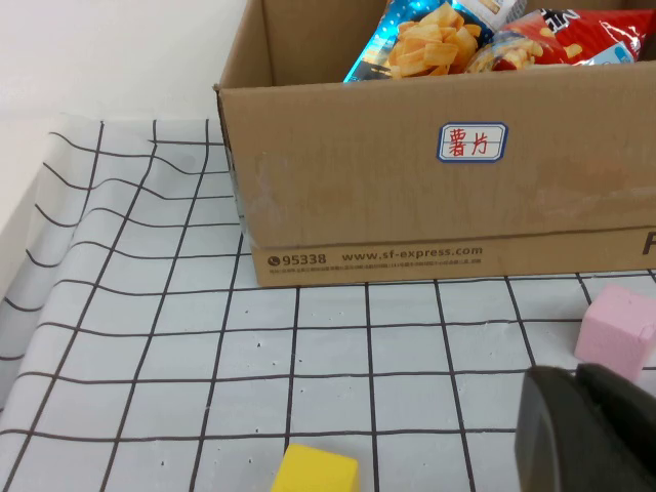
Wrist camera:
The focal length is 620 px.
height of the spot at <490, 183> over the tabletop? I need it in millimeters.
83 mm

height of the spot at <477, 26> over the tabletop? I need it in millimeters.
134 mm

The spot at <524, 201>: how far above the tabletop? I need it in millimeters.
67 mm

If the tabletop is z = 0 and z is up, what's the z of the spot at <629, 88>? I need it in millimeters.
138 mm

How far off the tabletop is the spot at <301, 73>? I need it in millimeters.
72 mm

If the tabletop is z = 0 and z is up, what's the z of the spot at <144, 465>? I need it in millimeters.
0 mm

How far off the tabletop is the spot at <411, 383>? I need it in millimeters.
0 mm

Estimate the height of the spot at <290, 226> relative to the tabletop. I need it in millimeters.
57 mm

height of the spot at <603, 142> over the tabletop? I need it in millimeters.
106 mm

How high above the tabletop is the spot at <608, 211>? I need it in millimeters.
55 mm

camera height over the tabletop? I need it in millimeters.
296 mm

